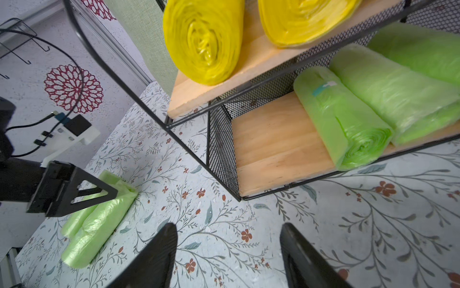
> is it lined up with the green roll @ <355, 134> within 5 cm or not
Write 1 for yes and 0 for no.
0
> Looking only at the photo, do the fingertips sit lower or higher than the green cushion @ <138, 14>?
Lower.
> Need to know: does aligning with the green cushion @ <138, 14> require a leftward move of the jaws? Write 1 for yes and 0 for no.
1
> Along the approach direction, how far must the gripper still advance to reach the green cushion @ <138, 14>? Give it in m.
0.288 m.
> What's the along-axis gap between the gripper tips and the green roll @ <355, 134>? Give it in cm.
7.7 cm.
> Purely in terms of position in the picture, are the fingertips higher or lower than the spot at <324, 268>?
Higher.
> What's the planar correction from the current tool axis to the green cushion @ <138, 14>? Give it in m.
0.165 m left, 0.148 m up.
